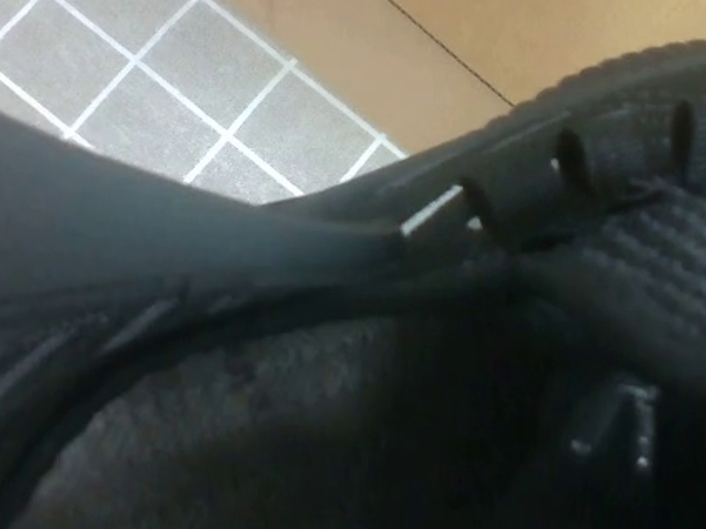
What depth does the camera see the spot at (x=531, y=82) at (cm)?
I'd estimate 41 centimetres.

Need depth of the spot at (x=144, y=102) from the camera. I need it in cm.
41 centimetres or so.

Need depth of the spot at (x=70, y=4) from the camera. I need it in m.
Somewhere near 0.41 metres.

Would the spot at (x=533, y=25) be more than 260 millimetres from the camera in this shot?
Yes

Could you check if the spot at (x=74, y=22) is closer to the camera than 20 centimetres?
No

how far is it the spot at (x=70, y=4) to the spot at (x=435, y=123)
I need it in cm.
They're about 17 centimetres apart.

